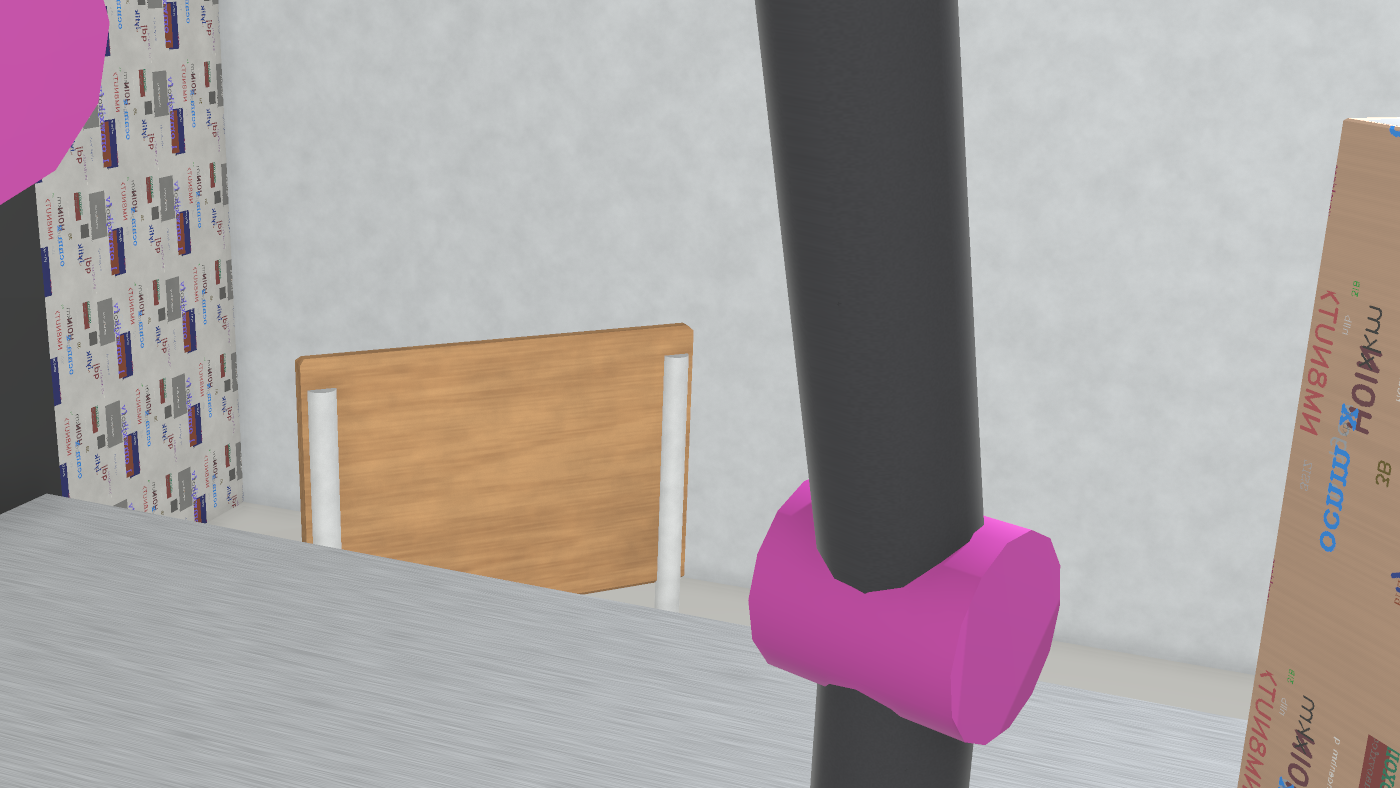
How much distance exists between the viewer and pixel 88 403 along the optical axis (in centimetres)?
289.3

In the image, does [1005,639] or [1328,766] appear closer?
[1005,639]

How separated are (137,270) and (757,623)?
2.778 metres

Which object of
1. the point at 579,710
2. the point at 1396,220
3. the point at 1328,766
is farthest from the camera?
the point at 579,710

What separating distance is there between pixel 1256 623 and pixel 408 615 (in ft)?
7.680

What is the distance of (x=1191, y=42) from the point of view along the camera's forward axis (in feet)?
8.393

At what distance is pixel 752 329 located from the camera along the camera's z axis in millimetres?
2937

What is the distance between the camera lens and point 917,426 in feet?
1.276

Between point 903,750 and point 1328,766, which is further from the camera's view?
point 1328,766

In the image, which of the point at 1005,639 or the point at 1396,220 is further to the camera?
the point at 1396,220

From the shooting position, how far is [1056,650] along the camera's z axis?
2.874m

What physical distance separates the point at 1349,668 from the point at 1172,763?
0.176m

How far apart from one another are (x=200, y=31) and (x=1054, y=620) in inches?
115.84

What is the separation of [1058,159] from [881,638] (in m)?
2.379

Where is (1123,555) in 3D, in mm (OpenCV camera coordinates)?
(769, 293, 2827)

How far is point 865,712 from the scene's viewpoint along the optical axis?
431 mm

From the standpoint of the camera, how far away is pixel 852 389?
386 mm

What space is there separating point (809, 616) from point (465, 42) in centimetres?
268.3

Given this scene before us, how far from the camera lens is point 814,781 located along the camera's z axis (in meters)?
0.456

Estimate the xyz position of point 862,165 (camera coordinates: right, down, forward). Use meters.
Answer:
(0.037, -0.052, 0.355)

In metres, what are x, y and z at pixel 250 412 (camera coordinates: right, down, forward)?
(-0.968, 0.040, 3.353)

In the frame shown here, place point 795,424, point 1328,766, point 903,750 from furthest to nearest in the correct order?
point 795,424, point 1328,766, point 903,750

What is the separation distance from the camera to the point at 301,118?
3121mm
